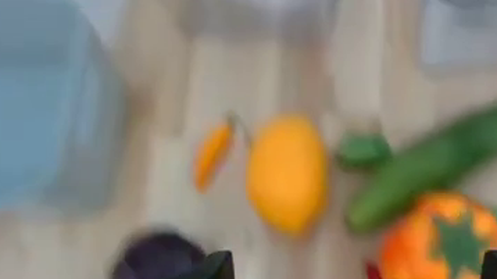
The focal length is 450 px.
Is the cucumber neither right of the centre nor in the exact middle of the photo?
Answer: no
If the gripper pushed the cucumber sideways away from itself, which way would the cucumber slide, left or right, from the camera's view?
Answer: right
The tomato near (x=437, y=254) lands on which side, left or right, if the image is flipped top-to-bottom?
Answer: right
